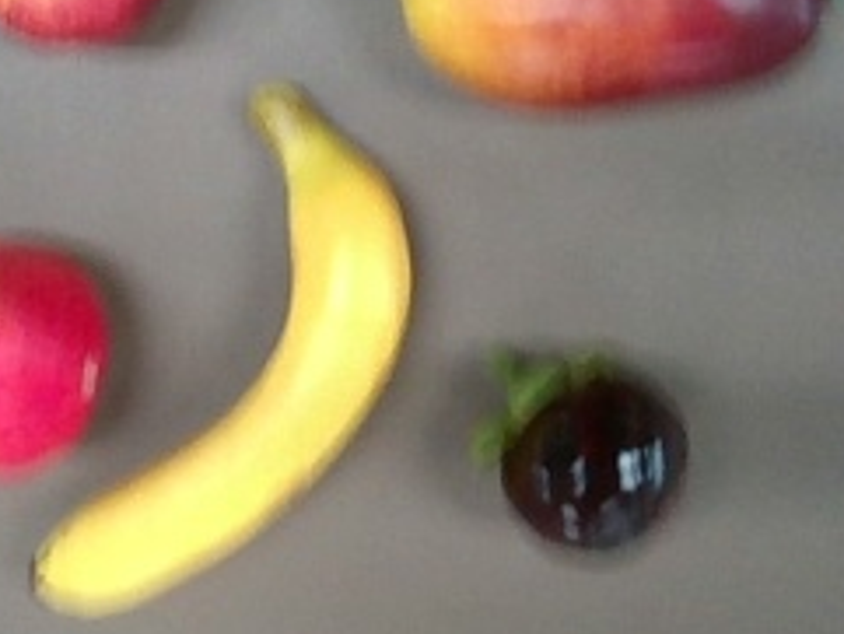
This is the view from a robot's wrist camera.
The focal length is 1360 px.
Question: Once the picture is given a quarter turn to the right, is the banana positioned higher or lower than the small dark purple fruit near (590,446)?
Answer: higher

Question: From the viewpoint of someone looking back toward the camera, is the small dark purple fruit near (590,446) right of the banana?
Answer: no

